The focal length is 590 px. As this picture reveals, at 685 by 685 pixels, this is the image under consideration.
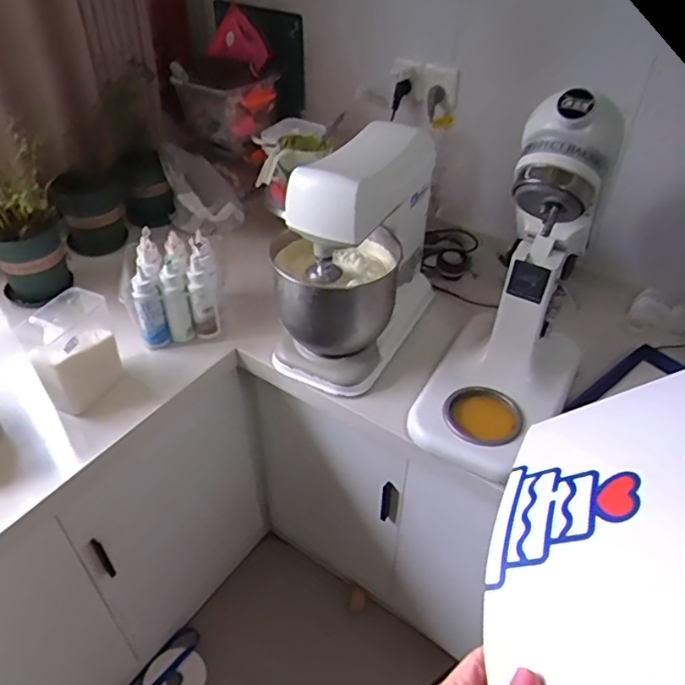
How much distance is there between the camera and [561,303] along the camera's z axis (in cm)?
101.5

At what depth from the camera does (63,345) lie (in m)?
0.98

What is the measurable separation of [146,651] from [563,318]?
1.25m

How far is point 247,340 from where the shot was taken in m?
1.20

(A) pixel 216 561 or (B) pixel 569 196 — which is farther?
(A) pixel 216 561

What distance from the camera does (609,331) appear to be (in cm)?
121.1

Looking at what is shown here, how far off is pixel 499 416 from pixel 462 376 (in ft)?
0.31

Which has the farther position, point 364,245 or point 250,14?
point 250,14

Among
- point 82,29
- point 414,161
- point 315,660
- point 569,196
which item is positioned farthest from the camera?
point 315,660

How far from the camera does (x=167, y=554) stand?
1.47 metres

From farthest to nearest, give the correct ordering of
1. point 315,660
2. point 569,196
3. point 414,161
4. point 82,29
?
point 315,660 > point 82,29 > point 414,161 > point 569,196

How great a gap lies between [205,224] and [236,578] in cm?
93.4

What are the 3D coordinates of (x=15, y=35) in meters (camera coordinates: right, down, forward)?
(-0.677, -0.636, 1.221)

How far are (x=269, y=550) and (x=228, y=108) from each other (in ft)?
3.82

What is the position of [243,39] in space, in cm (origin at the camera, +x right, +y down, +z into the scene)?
(-23.3, -71.1, 138.4)

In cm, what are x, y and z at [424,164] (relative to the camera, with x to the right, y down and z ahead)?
(15.2, -33.1, 109.7)

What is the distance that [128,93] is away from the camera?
1477mm

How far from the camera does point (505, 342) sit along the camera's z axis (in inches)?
41.26

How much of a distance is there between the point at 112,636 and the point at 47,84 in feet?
4.13

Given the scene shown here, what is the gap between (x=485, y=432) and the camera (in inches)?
40.04

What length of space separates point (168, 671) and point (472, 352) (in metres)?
1.09

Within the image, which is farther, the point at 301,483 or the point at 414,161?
the point at 301,483

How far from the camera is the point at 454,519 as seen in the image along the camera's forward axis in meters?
1.11
